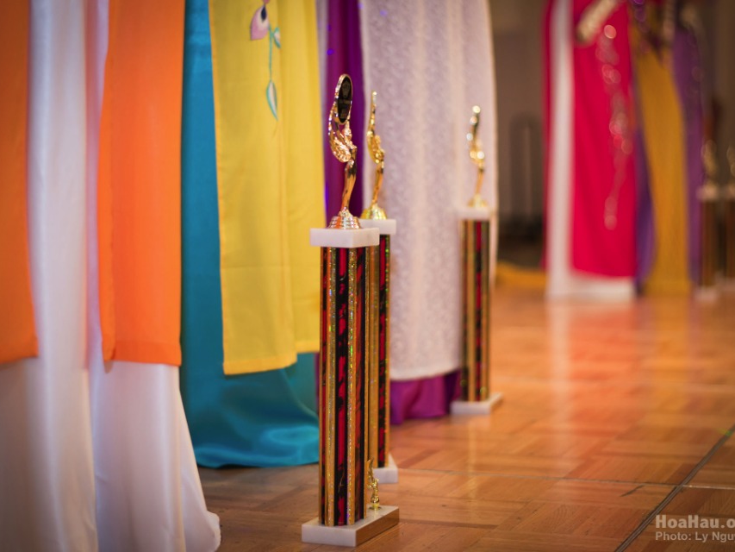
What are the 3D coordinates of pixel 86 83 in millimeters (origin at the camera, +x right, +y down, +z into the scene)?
(-485, -332, 1861)

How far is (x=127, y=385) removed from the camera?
1.89m

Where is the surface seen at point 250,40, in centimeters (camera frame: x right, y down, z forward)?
(-25, -51, 232)

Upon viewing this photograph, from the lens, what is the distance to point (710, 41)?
9.89 m

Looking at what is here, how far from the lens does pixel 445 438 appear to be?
2.91 meters

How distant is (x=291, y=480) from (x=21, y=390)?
801 millimetres

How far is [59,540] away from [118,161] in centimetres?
65

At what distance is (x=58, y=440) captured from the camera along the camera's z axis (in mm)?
1779

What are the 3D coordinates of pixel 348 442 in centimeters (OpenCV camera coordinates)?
(-3, 30, 196)

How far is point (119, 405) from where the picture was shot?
74.8 inches

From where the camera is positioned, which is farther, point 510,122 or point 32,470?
point 510,122

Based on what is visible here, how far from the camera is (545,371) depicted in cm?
400

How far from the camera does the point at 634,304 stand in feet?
20.8

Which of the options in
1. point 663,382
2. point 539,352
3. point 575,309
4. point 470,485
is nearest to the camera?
point 470,485

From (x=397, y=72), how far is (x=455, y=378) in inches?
37.6

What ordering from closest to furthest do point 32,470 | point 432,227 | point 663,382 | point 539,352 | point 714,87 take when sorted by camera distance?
1. point 32,470
2. point 432,227
3. point 663,382
4. point 539,352
5. point 714,87

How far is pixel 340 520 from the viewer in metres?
1.97

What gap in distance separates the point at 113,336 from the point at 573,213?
5.01 metres

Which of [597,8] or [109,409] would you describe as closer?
[109,409]

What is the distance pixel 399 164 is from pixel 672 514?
1.23m

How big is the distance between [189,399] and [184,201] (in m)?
0.47

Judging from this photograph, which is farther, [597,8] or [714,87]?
[714,87]

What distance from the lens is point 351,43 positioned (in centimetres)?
288
